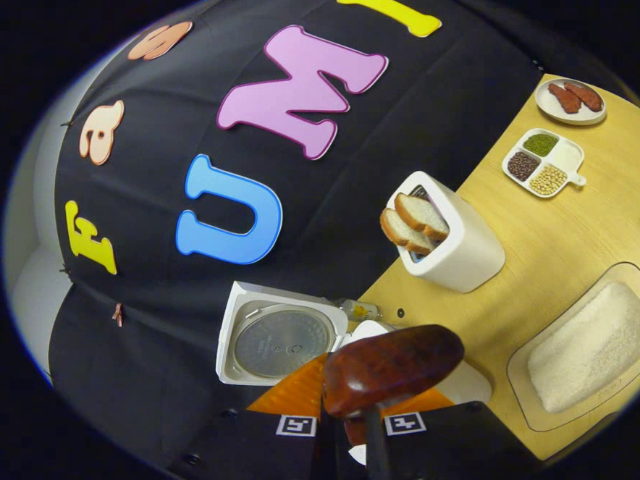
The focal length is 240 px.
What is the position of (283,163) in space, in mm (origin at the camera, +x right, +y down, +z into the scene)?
(-92, -210, 531)

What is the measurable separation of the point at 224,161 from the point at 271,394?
566mm

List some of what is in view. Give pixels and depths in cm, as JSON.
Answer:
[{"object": "cooker", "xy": [288, 339], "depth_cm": 38.4}]

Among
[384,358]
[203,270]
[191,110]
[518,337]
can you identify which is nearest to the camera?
[384,358]

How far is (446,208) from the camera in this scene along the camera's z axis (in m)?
0.32

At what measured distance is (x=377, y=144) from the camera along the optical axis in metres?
0.51

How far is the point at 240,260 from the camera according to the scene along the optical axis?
65.6 cm

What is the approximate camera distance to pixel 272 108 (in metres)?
0.45

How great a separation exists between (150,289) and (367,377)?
0.81 meters

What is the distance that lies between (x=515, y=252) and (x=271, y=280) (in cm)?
64.9

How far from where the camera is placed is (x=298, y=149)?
0.52m

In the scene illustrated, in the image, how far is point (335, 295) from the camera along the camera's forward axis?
0.75 meters

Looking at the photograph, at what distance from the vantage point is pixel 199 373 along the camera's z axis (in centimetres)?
70.5

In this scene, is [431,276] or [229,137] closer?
[431,276]

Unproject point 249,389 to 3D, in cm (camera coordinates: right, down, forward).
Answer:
(-33.4, 72.3, 78.3)

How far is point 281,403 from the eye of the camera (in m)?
0.07

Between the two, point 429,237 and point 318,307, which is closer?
point 429,237

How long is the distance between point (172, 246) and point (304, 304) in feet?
1.62
